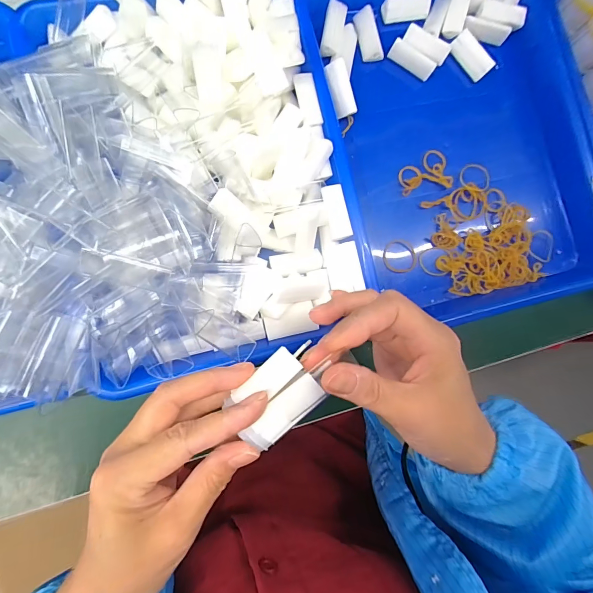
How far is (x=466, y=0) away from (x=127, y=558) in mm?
502

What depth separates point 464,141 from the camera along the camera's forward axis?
14.33 inches

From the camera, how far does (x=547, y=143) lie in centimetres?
35.6

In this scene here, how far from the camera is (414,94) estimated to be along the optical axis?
348 mm

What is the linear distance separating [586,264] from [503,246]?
0.279 feet

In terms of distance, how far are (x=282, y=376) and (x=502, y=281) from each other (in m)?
0.245

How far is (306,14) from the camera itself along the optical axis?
29.9 cm

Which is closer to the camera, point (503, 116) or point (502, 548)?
point (502, 548)

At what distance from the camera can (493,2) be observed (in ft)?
1.135

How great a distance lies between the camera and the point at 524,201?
1.219 feet

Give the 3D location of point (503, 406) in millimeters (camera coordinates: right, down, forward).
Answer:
(146, 79, 258)

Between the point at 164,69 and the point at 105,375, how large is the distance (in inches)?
9.83

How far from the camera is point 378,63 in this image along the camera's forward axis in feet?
1.097

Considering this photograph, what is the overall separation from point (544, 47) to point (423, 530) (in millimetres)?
441

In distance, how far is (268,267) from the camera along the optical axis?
0.301m

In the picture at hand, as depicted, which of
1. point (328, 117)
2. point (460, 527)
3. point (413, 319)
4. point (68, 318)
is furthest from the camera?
point (328, 117)

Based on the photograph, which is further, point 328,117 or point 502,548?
point 328,117

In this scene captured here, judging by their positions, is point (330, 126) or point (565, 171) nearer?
point (330, 126)

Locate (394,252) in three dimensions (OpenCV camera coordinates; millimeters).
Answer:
(89, -41, 326)

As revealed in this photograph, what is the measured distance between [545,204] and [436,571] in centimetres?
34.5

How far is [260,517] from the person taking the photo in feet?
0.906

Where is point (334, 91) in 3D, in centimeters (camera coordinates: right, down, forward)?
(3.2, -18.3, 30.8)

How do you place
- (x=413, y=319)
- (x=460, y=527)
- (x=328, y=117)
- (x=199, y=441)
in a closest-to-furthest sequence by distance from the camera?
(x=199, y=441) < (x=413, y=319) < (x=460, y=527) < (x=328, y=117)
